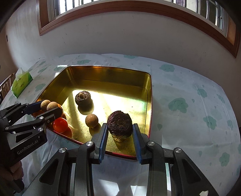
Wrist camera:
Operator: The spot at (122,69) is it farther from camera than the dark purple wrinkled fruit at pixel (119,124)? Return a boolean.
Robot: true
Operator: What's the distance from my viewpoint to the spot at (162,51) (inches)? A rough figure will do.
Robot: 16 inches
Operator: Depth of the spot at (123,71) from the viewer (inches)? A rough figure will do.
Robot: 8 inches
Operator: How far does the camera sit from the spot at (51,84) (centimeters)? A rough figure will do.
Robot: 19 centimeters
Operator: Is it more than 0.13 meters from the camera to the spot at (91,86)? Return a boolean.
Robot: true
